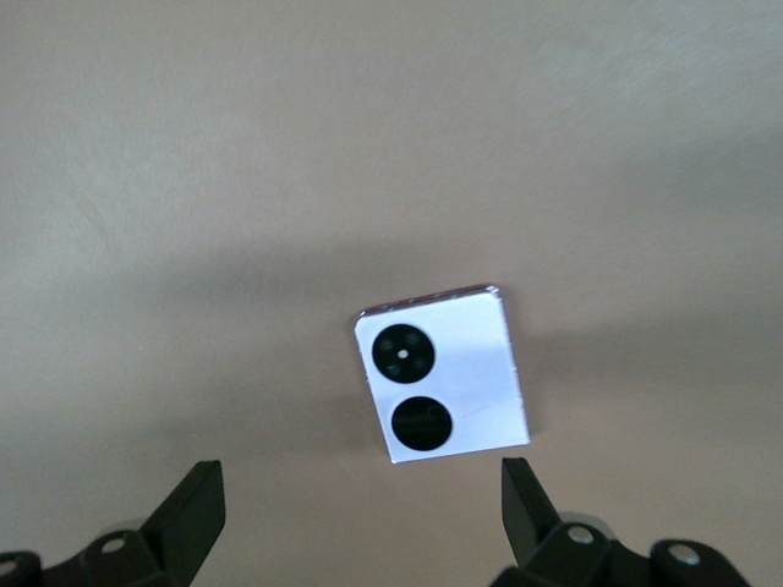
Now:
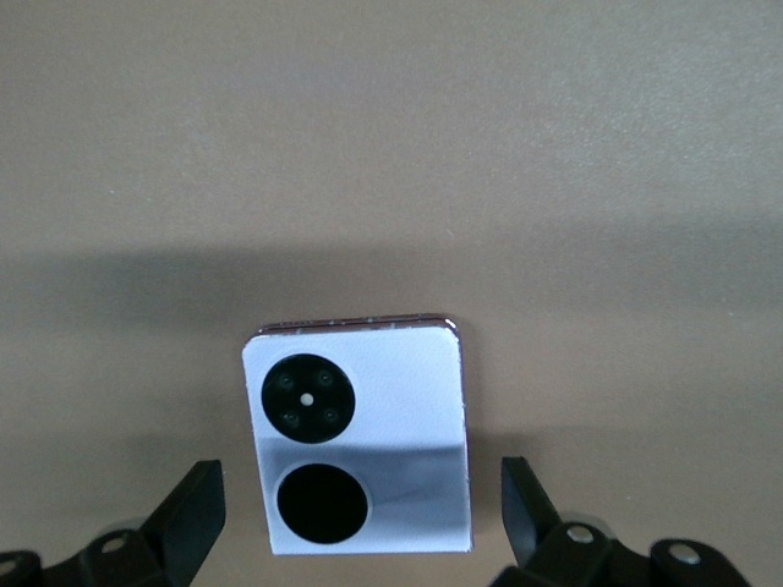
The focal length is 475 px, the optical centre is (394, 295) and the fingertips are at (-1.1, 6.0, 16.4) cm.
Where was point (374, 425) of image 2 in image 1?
[450, 365]
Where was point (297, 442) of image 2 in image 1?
[400, 383]
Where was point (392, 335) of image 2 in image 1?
[454, 304]
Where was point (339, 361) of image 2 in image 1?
[421, 325]
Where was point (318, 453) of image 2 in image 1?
[415, 389]
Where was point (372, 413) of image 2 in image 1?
[447, 358]
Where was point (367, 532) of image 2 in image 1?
[454, 439]
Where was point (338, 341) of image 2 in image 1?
[418, 313]
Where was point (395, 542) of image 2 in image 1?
[475, 443]
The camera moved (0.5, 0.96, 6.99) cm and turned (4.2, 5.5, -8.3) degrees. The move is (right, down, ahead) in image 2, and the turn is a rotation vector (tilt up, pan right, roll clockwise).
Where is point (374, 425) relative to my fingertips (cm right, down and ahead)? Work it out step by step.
In image 1: (450, 365)
Lens distortion: small
Corrected for the turn = (450, 365) rotated by (-4.2, -5.5, 8.3) degrees = (391, 405)
Shift in y = 405 - 425 = -20 px
Pixels from centre = 405 - 295 = 110 px
Depth = (focal length * move down - pixels from centre * move ahead) / shift = (475 * 0.96 - 110 * 6.99) / (-20) = (456 - 768.9) / (-20) = -312.9 / (-20) = 15.6 cm
Right of the camera = (x - centre x) * depth / focal length = (374 - 394) * 15.6 / 475 = -0.7 cm
Down from the camera = (y - centre y) * depth / focal length = (425 - 295) * 15.6 / 475 = 4.3 cm
From the fingertips = (right, down, depth) - fingertips = (-0.7, 4.3, 15.6) - (-1.1, 6.0, 16.4) = (0.4, -1.7, -0.8) cm
Between the fingers? maybe
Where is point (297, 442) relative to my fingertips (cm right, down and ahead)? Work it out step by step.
In image 1: (400, 383)
Lens distortion: small
Corrected for the turn = (400, 383) rotated by (-4.2, -5.5, 8.3) degrees = (339, 417)
Shift in x = 339 - 297 = 42 px
Pixels from centre = 339 - 394 = -55 px
Depth = (focal length * move right - pixels from centre * move ahead) / shift = (475 * 0.5 - (-55) * 6.99) / 42 = (237.5 - (-384.45)) / 42 = 621.95 / 42 = 14.8 cm
Right of the camera = (x - centre x) * depth / focal length = (297 - 394) * 14.8 / 475 = -3.0 cm
Down from the camera = (y - centre y) * depth / focal length = (442 - 295) * 14.8 / 475 = 4.6 cm
From the fingertips = (right, down, depth) - fingertips = (-3.0, 4.6, 14.8) - (-1.1, 6.0, 16.4) = (-1.9, -1.4, -1.6) cm
Between the fingers? maybe
